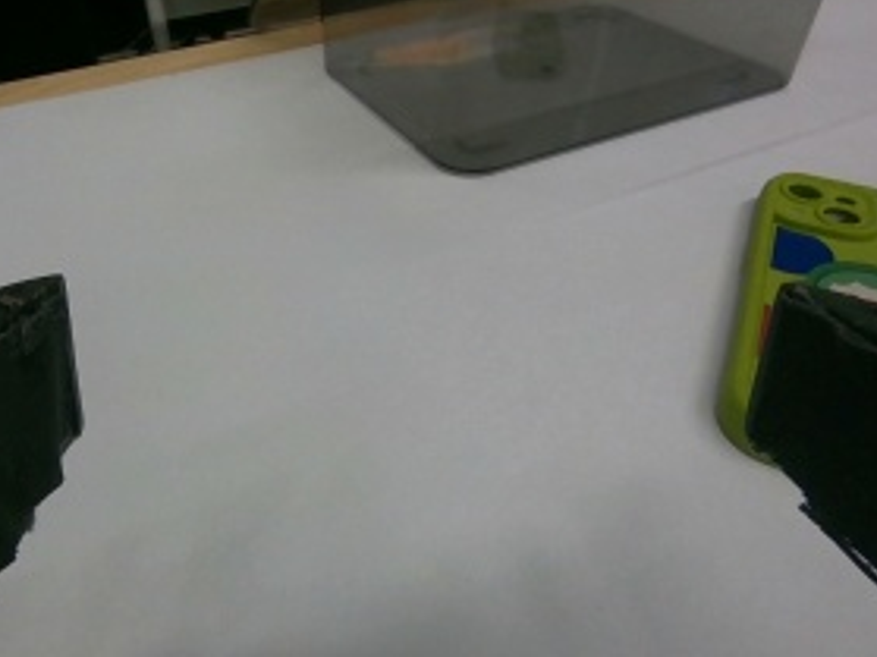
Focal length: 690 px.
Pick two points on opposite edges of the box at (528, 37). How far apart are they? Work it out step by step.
Real size ≈ 25.3 cm
Edge pixels: (328, 37), (806, 37)
Size in the image = 806 - 328 = 478 px
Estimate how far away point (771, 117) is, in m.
0.348
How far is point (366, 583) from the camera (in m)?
0.169
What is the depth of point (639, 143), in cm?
33.3
